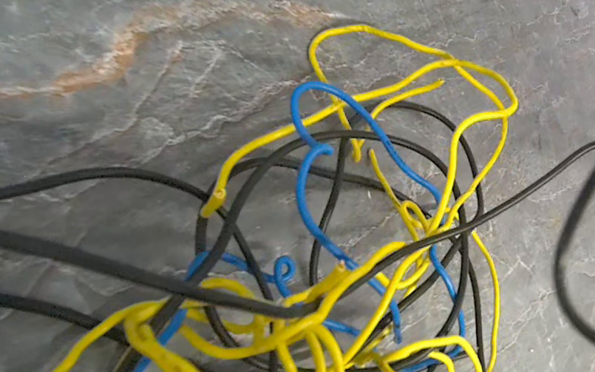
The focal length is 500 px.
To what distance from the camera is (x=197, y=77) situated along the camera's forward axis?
206 millimetres

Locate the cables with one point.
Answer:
(339, 279)

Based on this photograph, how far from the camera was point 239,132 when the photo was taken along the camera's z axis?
209 millimetres

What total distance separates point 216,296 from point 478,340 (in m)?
0.154

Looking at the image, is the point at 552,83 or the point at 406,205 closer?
the point at 406,205

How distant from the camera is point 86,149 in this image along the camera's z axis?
0.605 feet

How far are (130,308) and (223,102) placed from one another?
0.247 ft

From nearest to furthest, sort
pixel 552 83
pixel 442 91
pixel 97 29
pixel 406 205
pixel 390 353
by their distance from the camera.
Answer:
pixel 97 29, pixel 390 353, pixel 406 205, pixel 442 91, pixel 552 83

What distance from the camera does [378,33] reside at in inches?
9.92

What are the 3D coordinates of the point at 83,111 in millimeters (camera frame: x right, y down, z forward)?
(-62, -22, 186)

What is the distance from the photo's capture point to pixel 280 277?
0.669ft

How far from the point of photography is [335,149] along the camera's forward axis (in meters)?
0.228

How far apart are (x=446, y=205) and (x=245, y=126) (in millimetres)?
98

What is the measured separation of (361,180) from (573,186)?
0.623 feet

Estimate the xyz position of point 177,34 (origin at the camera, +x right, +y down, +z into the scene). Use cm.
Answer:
(-4.0, -5.2, 20.5)

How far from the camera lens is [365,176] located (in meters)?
0.234

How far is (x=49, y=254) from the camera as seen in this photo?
0.171 m

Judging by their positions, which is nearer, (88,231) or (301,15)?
(88,231)
